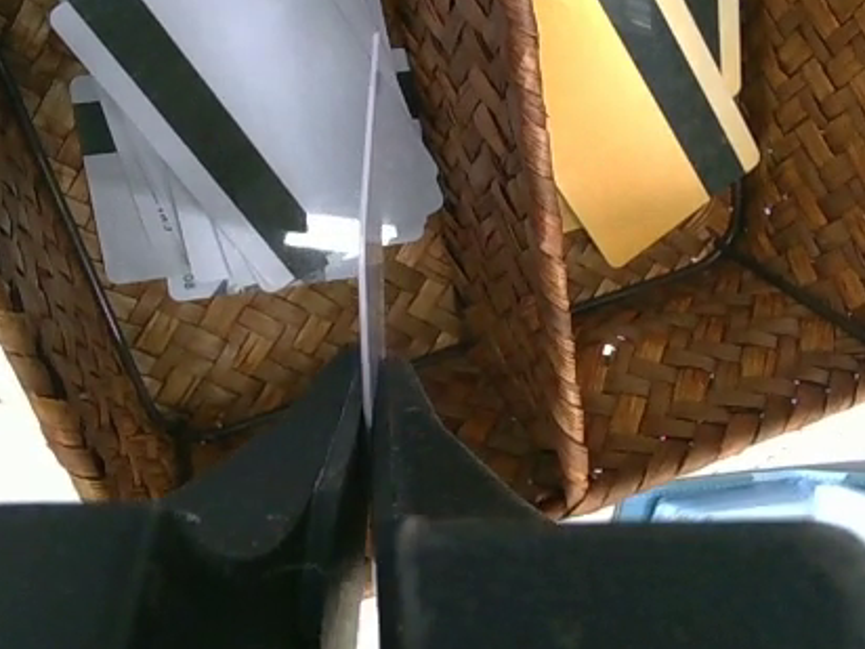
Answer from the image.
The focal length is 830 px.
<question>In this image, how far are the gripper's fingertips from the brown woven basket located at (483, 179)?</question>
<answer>Distance is 5.7 cm.</answer>
